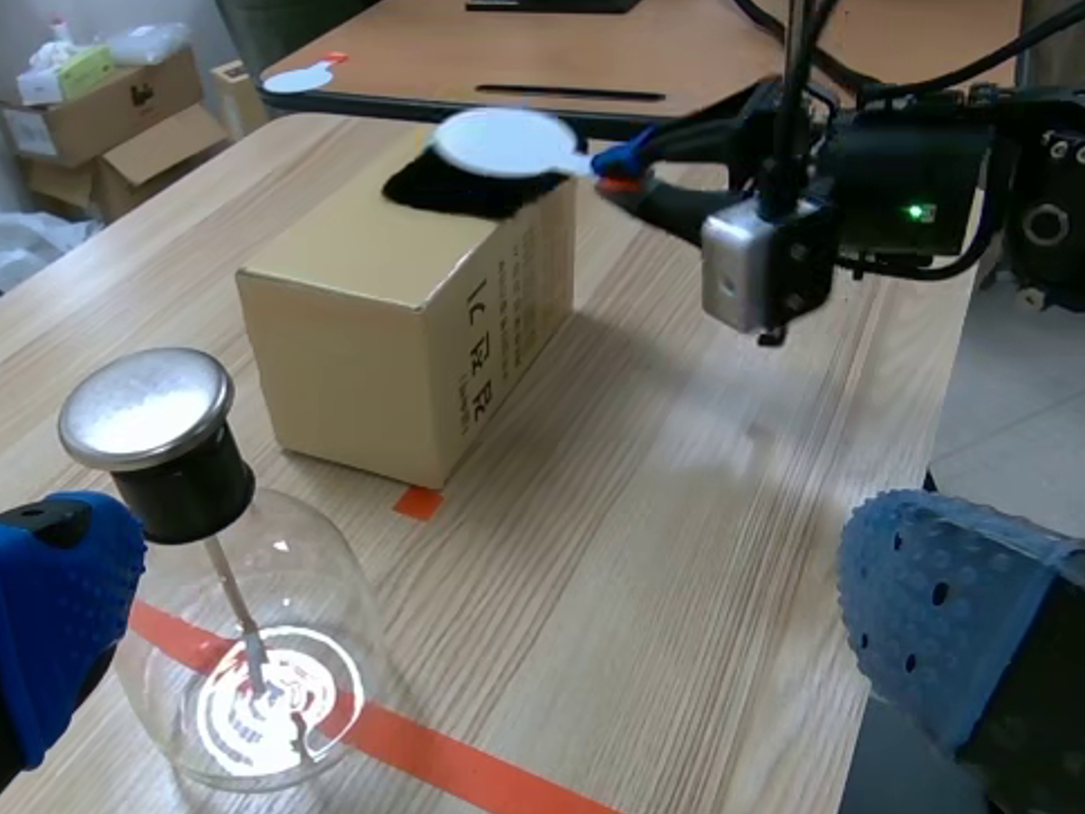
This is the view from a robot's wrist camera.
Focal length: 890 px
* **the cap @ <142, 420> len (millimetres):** 56
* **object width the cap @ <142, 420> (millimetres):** 40
